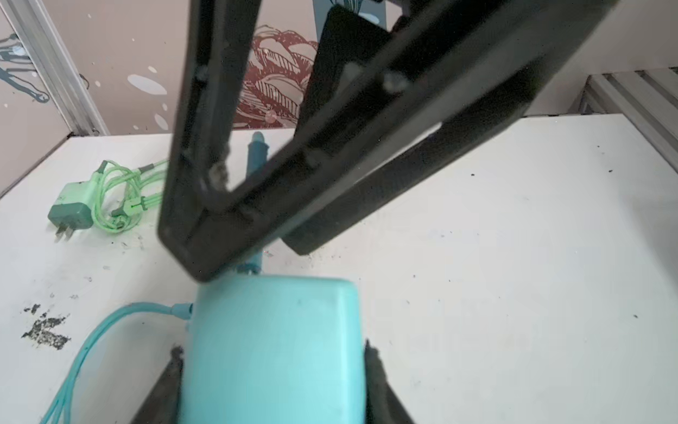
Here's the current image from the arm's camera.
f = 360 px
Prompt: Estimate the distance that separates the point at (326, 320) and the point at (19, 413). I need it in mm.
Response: 280 mm.

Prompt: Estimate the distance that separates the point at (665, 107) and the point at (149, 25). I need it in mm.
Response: 589 mm.

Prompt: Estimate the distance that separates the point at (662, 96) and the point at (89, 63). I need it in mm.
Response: 718 mm.

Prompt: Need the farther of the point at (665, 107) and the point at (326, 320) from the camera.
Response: The point at (665, 107).

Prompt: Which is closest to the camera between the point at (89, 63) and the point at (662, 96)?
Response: The point at (662, 96).

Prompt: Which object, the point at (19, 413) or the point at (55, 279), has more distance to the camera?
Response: The point at (55, 279).

